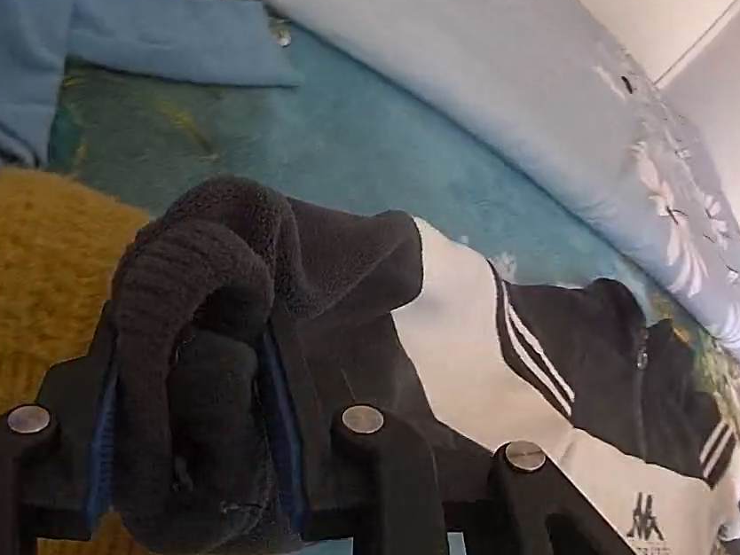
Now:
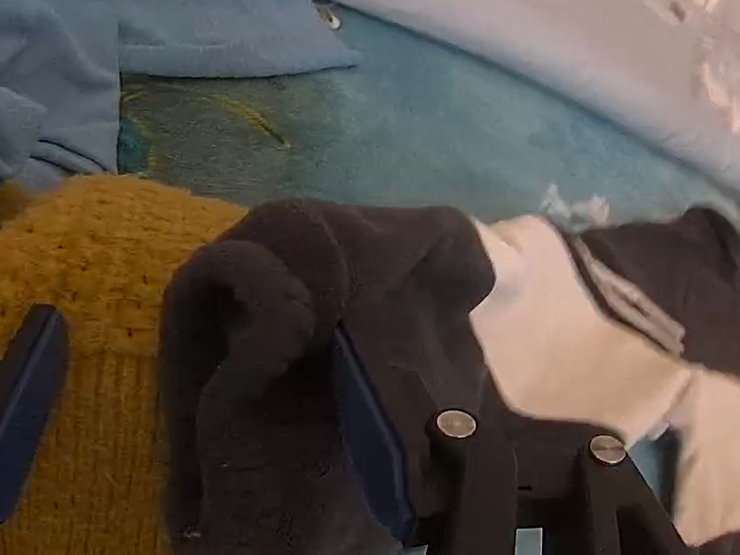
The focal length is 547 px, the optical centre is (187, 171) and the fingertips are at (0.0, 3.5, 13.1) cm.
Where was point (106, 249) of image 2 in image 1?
[26, 254]
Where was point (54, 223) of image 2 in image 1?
out of view
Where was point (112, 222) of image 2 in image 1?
[34, 229]
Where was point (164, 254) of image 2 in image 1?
[78, 268]
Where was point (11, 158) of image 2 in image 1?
out of view
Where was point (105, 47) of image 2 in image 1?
[55, 30]
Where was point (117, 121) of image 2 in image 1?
[54, 106]
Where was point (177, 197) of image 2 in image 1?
[100, 205]
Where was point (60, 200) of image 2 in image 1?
out of view
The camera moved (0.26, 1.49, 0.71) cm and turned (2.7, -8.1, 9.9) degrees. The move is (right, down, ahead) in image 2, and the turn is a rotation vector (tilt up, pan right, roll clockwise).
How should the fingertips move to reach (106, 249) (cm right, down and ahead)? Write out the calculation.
In image 1: (26, 254)
Lens distortion: too large to triangulate
Depth ≈ 14.0 cm
Right of the camera = (x - centre x) × depth / focal length = (106 - 187) × 14.0 / 547 = -2.1 cm
Down from the camera = (y - centre y) × depth / focal length = (249 - 171) × 14.0 / 547 = 2.0 cm
Offset = (right, down, depth) - fingertips = (-2.1, 2.0, 14.0) - (0.0, 3.5, 13.1) = (-2.1, -1.5, 0.9) cm
Between the fingers? maybe
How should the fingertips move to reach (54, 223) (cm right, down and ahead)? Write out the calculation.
In image 1: out of view, so can't triangulate
Depth ≈ 13.9 cm
Right of the camera = (x - centre x) × depth / focal length = (54 - 187) × 13.9 / 547 = -3.4 cm
Down from the camera = (y - centre y) × depth / focal length = (223 - 171) × 13.9 / 547 = 1.3 cm
Offset = (right, down, depth) - fingertips = (-3.4, 1.3, 13.9) - (0.0, 3.5, 13.1) = (-3.4, -2.2, 0.8) cm
Between the fingers? maybe
